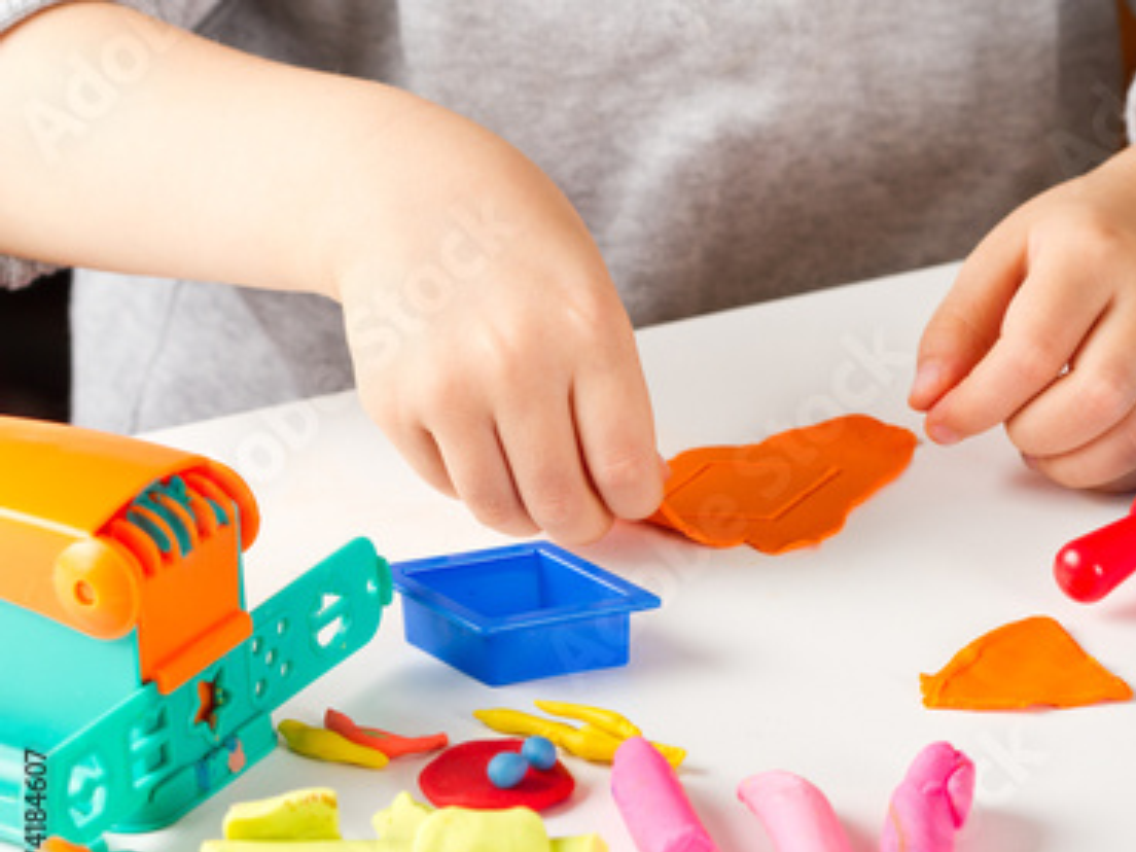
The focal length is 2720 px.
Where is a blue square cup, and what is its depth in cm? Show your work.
Location: (520, 612)
Endpoints: (402, 603), (655, 606)
Size in the image = √((655 − 402)² + (606 − 603)²) = 253 px
Real size ≈ 6.0 cm
Distance = focal length × real size ÷ size in the image = 2720 × 6.0 ÷ 253 = 64.5 cm
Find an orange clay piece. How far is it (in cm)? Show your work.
Location: (782, 483)
Endpoints: (649, 520), (915, 449)
Size in the image = √((915 − 649)² + (520 − 449)²) = 275 px
Real size ≈ 7.4 cm
Distance = focal length × real size ÷ size in the image = 2720 × 7.4 ÷ 275 = 73.2 cm
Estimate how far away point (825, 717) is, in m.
0.627
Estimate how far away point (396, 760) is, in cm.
60.7
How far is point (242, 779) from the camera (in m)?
0.602
